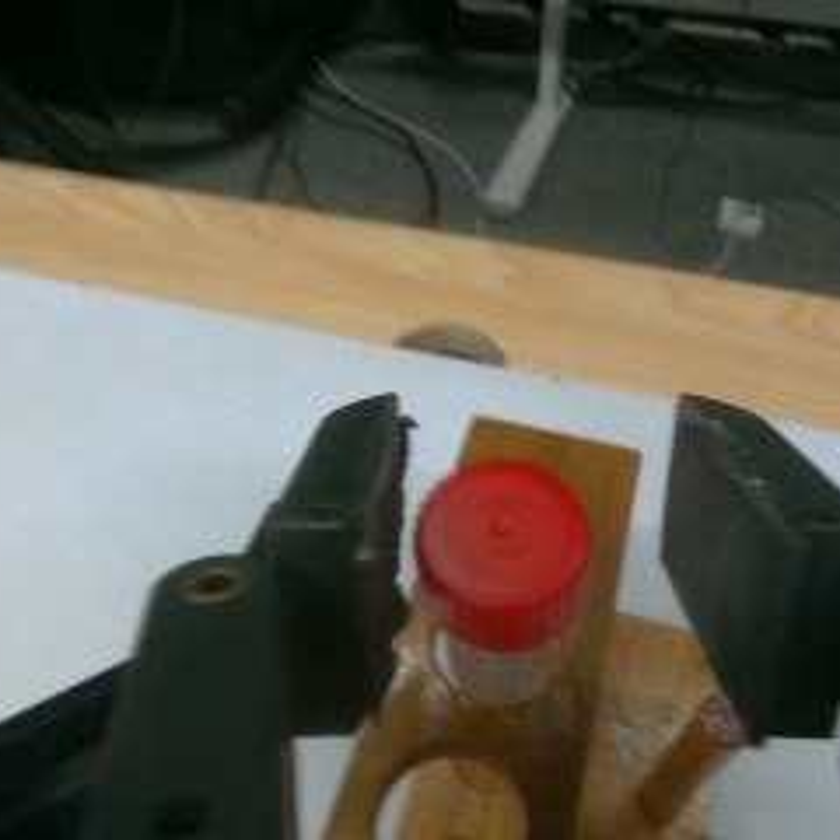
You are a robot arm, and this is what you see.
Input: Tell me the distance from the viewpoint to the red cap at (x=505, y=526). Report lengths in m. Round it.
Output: 0.09
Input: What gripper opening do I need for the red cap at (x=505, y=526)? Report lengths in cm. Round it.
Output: 2
